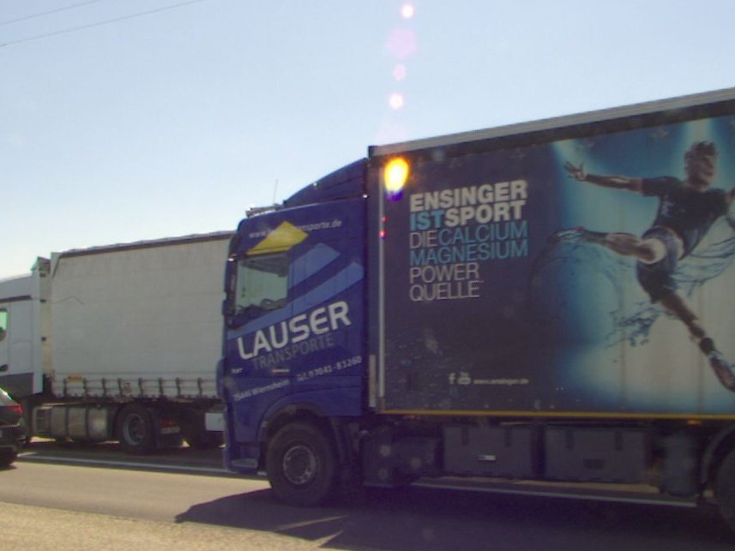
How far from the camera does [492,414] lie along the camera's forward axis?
8.46 metres

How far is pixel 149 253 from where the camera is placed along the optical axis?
16.3m

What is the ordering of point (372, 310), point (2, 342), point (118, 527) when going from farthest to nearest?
point (2, 342) > point (372, 310) > point (118, 527)

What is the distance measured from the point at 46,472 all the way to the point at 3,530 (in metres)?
5.24

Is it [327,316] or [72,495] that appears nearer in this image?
[327,316]

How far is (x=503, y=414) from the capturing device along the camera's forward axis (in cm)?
840

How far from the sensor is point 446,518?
8873 mm

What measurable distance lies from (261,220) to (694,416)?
5.47m

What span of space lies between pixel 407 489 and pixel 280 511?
2.28 metres

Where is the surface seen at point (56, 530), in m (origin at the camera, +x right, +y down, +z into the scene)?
(-3.11, 2.44, 8.15)

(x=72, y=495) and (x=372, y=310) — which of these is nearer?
(x=372, y=310)

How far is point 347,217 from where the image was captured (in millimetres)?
9715

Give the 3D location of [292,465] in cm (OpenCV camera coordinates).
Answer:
(-89, 214, 970)

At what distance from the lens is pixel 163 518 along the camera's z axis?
884cm

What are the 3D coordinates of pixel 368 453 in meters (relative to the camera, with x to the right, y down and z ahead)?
(0.01, 1.92, 9.28)

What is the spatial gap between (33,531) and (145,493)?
2.71m

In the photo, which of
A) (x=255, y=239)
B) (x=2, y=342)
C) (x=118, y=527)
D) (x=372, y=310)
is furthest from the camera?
(x=2, y=342)

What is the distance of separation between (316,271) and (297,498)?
2.55m

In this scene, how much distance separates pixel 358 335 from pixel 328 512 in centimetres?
194

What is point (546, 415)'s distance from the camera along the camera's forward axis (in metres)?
8.17

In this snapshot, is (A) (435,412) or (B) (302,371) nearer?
(A) (435,412)

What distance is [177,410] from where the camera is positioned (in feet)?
51.6

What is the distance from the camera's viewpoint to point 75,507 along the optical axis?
9524mm
